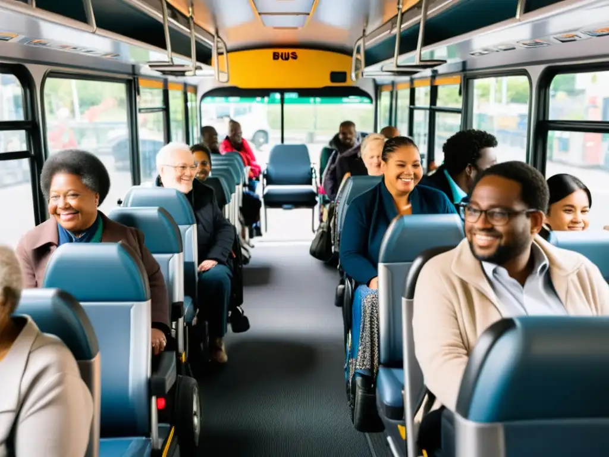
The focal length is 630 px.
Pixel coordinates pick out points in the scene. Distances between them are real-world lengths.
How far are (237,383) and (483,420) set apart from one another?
9.83 feet

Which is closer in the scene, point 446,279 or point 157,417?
point 446,279

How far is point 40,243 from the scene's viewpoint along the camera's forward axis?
2.45 meters

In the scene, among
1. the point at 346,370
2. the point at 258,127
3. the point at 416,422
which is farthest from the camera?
the point at 258,127

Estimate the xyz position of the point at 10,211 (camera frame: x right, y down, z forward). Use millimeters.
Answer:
(-3116, -180, 6691)

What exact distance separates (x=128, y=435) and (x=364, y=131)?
32.1 ft

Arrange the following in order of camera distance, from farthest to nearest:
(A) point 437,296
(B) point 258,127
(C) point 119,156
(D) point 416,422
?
(B) point 258,127 → (C) point 119,156 → (D) point 416,422 → (A) point 437,296

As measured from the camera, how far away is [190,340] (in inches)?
165

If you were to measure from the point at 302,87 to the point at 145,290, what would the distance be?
8.89 m

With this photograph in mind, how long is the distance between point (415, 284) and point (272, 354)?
8.63 feet

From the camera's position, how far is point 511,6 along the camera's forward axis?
12.6 ft

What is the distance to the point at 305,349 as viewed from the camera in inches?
182

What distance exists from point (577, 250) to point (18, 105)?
11.1 ft

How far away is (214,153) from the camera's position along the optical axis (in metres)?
8.21

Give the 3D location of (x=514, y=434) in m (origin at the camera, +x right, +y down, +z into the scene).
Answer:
(0.41, 0.40, 1.23)

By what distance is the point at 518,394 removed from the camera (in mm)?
1184

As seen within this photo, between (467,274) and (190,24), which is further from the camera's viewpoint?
(190,24)

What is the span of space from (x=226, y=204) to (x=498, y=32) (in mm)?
3171

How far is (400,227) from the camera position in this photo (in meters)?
2.57

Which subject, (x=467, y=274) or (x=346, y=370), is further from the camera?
(x=346, y=370)

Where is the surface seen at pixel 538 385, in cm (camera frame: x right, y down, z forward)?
(43, 29, 117)

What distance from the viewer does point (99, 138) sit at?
733 centimetres

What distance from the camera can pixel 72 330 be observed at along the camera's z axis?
1589 millimetres
